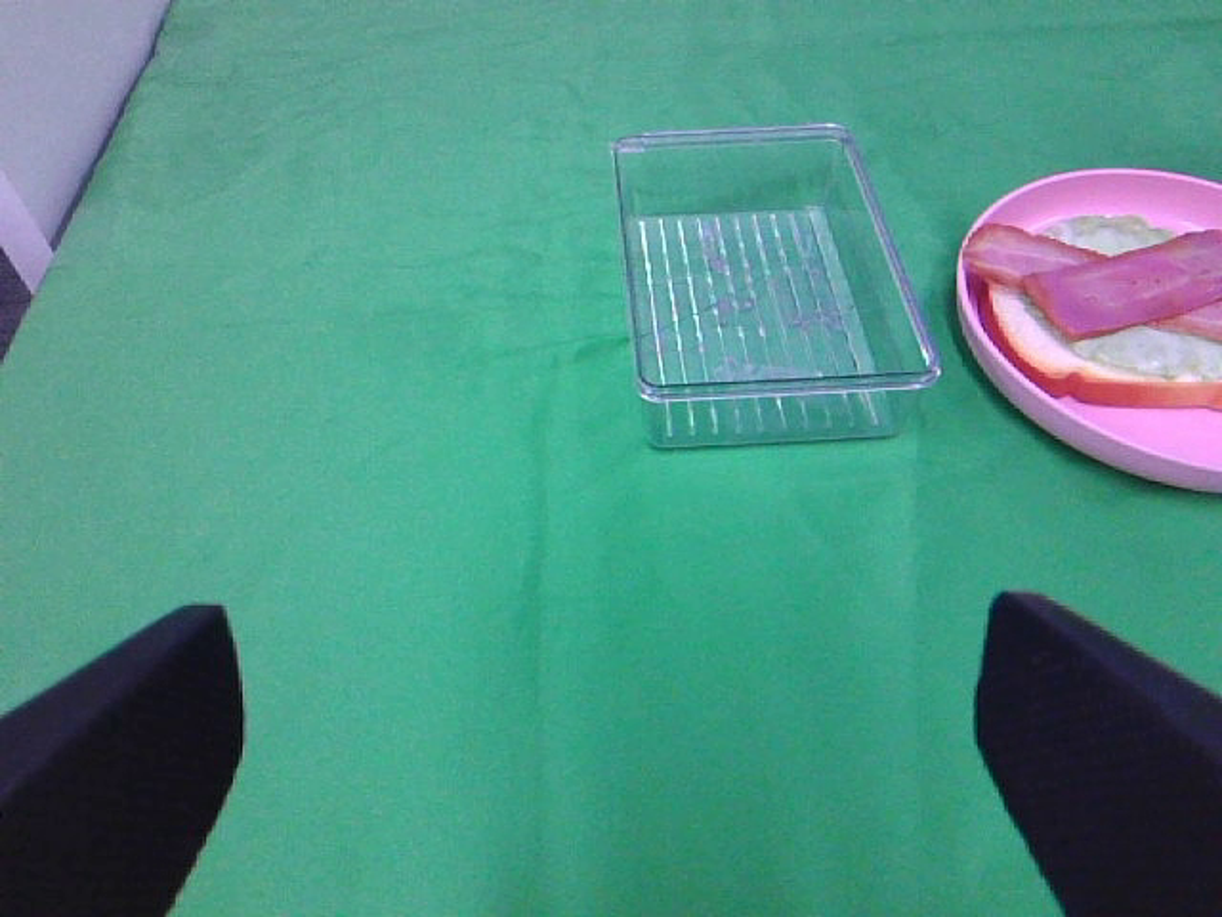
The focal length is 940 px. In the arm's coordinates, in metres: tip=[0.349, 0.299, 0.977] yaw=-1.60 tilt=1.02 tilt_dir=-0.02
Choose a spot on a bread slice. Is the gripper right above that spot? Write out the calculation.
Bread slice: pixel (1028, 342)
Going straight down, the gripper lands: below the image
Offset right in the image ≈ 0.204 m
Offset up in the image ≈ 0.258 m
Image right, in the arm's axes = (cos(yaw), sin(yaw)) = (cos(-1.60), sin(-1.60)) = (-0.029, -1.000)
Image up, in the arm's axes = (-sin(yaw), cos(yaw)) = (1.000, -0.029)
Move = offset right × image right + offset up × image up = 0.204 × (-0.029, -1.000) + 0.258 × (1.000, -0.029) = (0.252, -0.211) m
New position = tip + move = (0.349, 0.299) + (0.252, -0.211) = (0.601, 0.088) m
Distance to move = √(0.252² + (-0.211)²) = 0.329 m
Lined up (within 0.02 m)? 0.329 ≥ 0.02, so no
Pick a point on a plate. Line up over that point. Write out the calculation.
Plate: pixel (1159, 444)
Going straight down, the gripper lands: below the image
Offset right in the image ≈ 0.256 m
Offset up in the image ≈ 0.210 m
Image right, in the arm's axes = (cos(yaw), sin(yaw)) = (cos(-1.60), sin(-1.60)) = (-0.029, -1.000)
Image up, in the arm's axes = (-sin(yaw), cos(yaw)) = (1.000, -0.029)
Move = offset right × image right + offset up × image up = 0.256 × (-0.029, -1.000) + 0.210 × (1.000, -0.029) = (0.203, -0.262) m
New position = tip + move = (0.349, 0.299) + (0.203, -0.262) = (0.552, 0.037) m
Distance to move = √(0.203² + (-0.262)²) = 0.331 m
Lined up before the move (within 0.02 m)? 0.331 ≥ 0.02, so no
